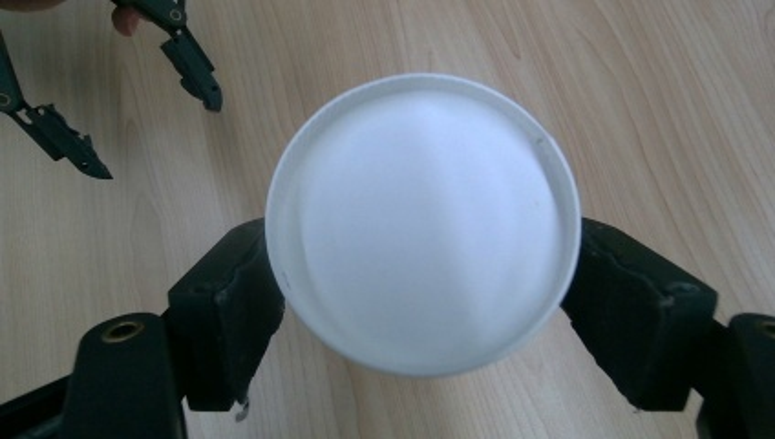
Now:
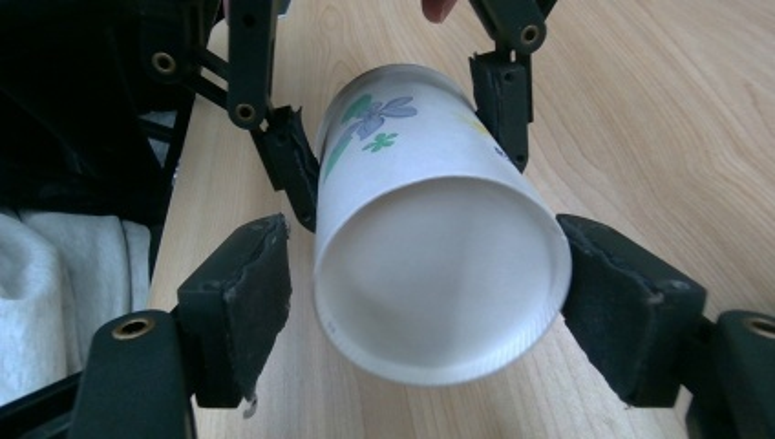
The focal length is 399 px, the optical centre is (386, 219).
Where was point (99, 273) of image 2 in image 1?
out of view
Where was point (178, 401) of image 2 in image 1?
on the gripper
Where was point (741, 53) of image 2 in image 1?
[436, 21]
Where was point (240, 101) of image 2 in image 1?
moved
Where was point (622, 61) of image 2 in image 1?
[354, 20]
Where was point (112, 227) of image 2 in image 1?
out of view
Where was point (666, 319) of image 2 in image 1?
on the gripper
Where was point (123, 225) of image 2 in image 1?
out of view
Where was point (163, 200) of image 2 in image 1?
out of view
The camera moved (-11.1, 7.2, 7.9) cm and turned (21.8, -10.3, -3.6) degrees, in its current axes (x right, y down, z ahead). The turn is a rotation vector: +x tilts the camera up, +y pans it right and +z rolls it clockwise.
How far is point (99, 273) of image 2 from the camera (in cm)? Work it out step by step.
Match in image 1: out of view, so can't triangulate
Depth: about 25.2 cm
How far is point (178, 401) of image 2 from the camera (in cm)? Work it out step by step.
Match in image 1: it moves with the camera, so can't triangulate
Depth: about 5.1 cm
